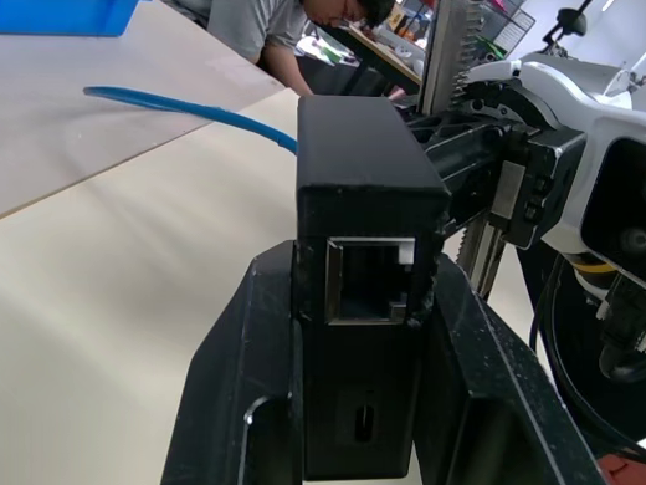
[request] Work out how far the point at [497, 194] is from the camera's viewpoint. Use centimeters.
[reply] 16.2 cm or so.
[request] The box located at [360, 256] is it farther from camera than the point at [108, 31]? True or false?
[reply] false
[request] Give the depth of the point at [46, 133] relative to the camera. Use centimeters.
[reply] 31.2 cm or so.
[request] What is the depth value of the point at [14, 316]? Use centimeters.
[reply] The depth is 20.3 cm.
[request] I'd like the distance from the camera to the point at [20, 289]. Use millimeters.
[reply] Maybe 214 mm.
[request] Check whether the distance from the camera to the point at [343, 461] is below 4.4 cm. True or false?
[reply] false
